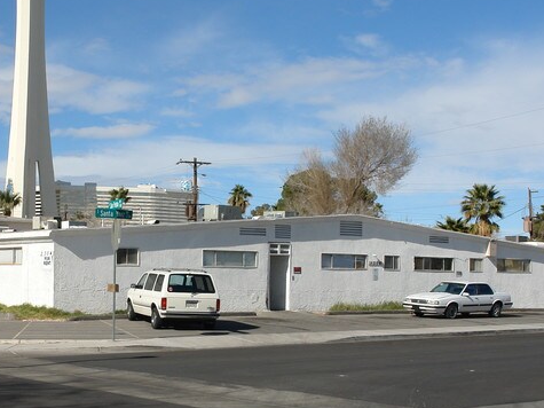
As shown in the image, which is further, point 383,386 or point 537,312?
point 537,312

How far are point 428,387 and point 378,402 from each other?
229cm

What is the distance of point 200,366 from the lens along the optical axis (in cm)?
1757

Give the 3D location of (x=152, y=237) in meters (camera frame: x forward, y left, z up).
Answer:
(31.13, 4.27, -1.21)

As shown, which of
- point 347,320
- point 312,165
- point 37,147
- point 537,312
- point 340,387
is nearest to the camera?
point 340,387

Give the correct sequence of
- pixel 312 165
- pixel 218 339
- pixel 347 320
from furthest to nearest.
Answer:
pixel 312 165, pixel 347 320, pixel 218 339

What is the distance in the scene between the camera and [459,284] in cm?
3721

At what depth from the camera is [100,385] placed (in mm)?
14032

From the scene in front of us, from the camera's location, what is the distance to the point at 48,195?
7281 cm

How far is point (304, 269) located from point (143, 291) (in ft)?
31.2

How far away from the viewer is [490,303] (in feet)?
124

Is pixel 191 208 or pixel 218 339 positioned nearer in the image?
pixel 218 339

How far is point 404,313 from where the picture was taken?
38.1m

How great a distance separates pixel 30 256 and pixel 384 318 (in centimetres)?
1435

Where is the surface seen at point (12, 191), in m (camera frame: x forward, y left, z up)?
(71.35, 21.69, 1.07)

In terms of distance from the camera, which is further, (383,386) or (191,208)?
(191,208)

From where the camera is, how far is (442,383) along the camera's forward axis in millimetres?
16040

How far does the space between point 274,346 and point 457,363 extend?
538cm

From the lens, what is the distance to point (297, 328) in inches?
1133

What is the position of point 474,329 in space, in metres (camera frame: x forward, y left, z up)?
(30.93, -6.90, -4.34)

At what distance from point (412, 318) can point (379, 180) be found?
25.1m

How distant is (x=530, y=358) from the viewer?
21.6 m

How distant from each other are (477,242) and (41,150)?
43171 mm
